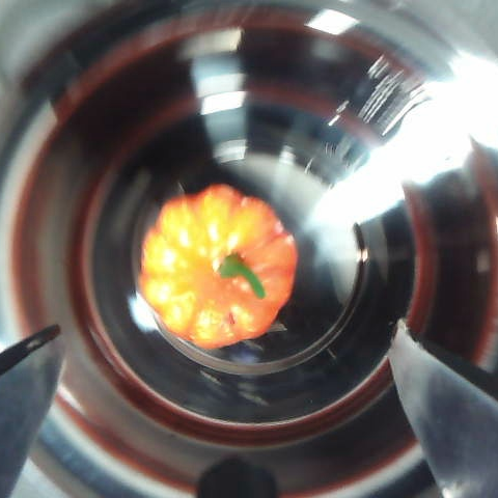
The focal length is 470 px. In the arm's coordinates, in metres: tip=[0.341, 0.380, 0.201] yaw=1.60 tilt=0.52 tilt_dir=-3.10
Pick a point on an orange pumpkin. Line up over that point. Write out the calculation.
Orange pumpkin: at (216, 266)
Spot straight below the gripper: (227, 330)
Offset right in the image ≈ -0.005 m
Offset up in the image ≈ 0.028 m
Image right, in the arm's axes = (cos(yaw), sin(yaw)) = (cos(1.60), sin(1.60)) = (-0.029, 1.000)
Image up, in the arm's axes = (-sin(yaw), cos(yaw)) = (-1.000, -0.029)
Move = offset right × image right + offset up × image up = -0.005 × (-0.029, 1.000) + 0.028 × (-1.000, -0.029) = (-0.028, -0.006) m
New position = tip + move = (0.341, 0.380) + (-0.028, -0.006) = (0.313, 0.374) m
Distance to move = √((-0.028)² + (-0.006)²) = 0.029 m
Lined up to begin with (within 0.02 m)? 0.029 ≥ 0.02, so no
